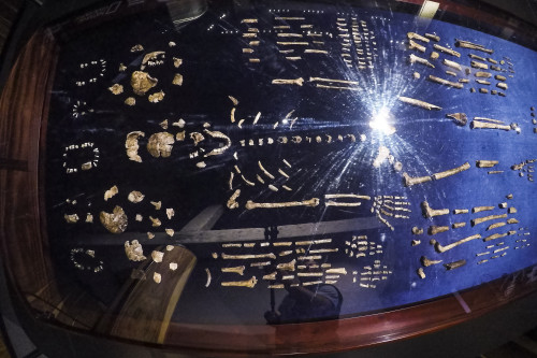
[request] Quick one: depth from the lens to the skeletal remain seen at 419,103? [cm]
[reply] The skeletal remain seen at 419,103 sits about 175.4cm away.
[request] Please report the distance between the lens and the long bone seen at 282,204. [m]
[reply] About 1.615m.
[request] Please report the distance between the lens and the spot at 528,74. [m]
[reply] Close to 2.105m.
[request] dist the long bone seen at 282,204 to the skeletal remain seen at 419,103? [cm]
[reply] Estimated: 68.8cm.
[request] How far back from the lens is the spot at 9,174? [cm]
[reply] About 173.5cm.
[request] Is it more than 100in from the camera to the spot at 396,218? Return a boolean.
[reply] False
